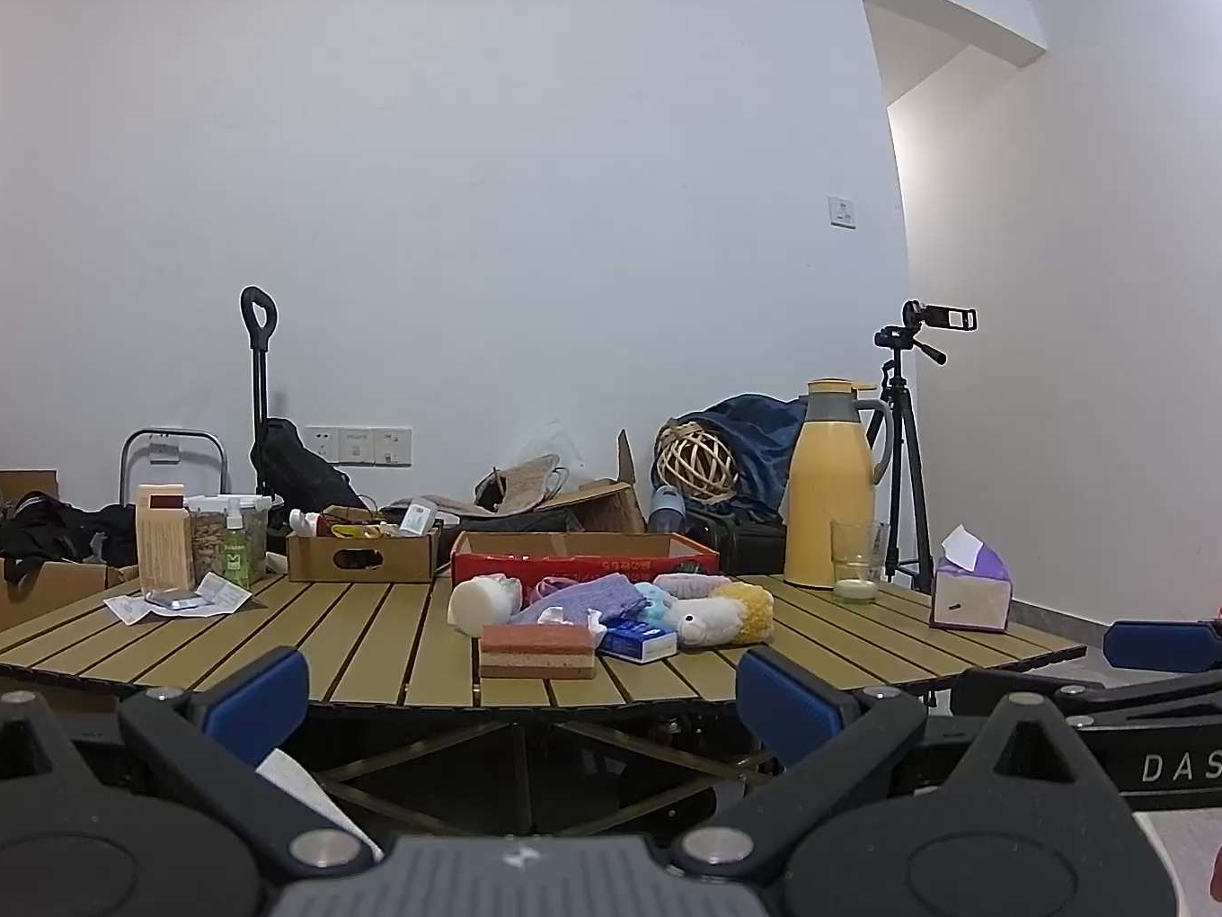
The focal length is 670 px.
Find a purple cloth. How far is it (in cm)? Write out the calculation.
Pixel: (609, 595)
Edges: (510, 619), (637, 591)
Size in pixels = √((637 − 510)² + (619 − 591)²) = 130 px
True size ≈ 13.8 cm
Distance from the camera = focal length × true size / size in pixels = 670 × 13.8 / 130 = 71.1 cm
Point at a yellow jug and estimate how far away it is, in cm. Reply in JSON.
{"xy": [834, 477], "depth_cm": 90.3}
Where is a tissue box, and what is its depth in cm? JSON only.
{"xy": [974, 583], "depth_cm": 63.5}
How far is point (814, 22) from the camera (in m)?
1.610
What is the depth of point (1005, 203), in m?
2.139
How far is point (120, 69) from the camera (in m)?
1.426
